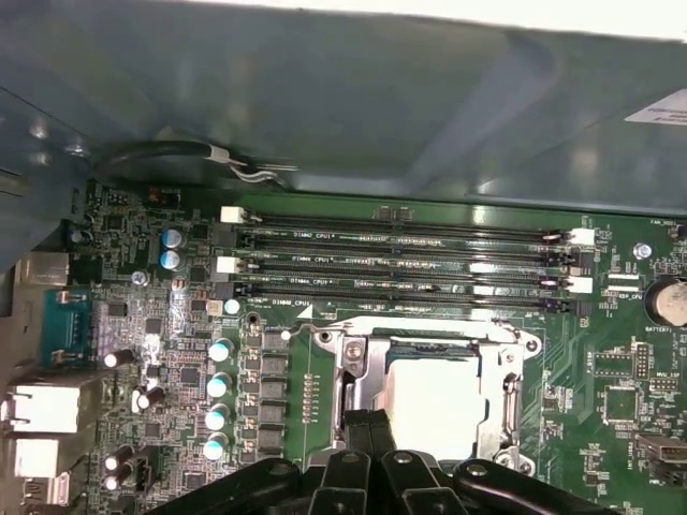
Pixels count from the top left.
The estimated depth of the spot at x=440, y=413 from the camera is 18.3 centimetres.
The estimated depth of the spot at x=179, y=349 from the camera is 18.5 centimetres.
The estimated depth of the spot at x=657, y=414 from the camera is 19.7 centimetres.
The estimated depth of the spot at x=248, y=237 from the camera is 17.5 centimetres.
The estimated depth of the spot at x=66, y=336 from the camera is 17.5 centimetres.
